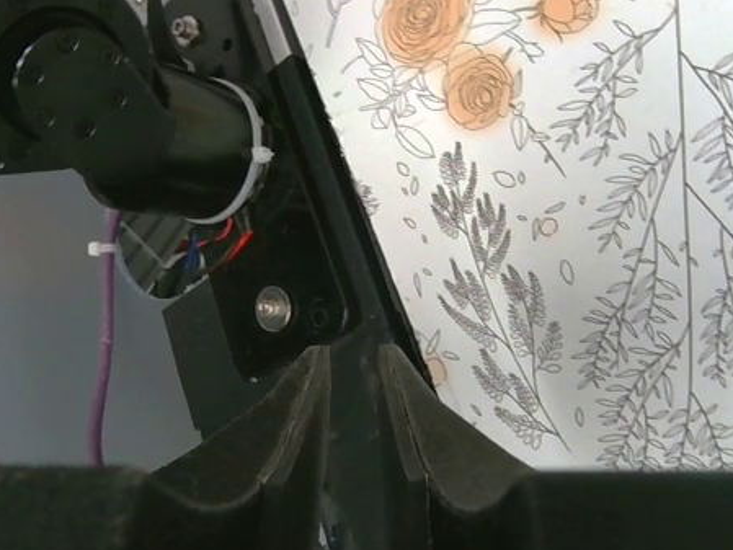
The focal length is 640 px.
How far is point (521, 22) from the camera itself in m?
0.225

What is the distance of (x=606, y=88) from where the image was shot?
0.207 meters

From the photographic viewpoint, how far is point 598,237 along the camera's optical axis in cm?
20.7

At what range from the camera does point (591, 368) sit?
207 mm

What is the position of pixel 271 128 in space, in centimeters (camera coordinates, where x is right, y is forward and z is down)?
(-4.2, 28.4, -6.5)

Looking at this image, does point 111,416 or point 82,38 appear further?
point 111,416

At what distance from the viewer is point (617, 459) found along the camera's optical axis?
0.201m

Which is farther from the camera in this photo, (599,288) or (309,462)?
(599,288)

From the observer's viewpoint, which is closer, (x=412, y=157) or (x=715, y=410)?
(x=715, y=410)

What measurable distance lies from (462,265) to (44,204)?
0.971 feet

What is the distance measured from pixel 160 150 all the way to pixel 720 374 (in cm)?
19.6

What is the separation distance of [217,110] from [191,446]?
16.4 cm

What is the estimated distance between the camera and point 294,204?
0.911 ft

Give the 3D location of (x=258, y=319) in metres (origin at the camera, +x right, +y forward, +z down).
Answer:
(-0.049, 0.289, 0.020)

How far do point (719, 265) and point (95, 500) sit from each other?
19.5 centimetres

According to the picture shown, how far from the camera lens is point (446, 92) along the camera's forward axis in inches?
9.48

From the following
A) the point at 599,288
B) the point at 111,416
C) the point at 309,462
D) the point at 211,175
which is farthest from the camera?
the point at 111,416

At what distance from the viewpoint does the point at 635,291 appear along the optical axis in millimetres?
200

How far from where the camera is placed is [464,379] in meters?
0.232

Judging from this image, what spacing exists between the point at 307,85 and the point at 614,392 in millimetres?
179

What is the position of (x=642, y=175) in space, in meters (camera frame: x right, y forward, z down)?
(0.086, 0.200, -0.031)

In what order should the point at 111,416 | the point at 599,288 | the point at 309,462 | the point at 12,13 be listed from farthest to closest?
the point at 111,416 → the point at 599,288 → the point at 12,13 → the point at 309,462

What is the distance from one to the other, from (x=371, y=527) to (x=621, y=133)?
173 millimetres
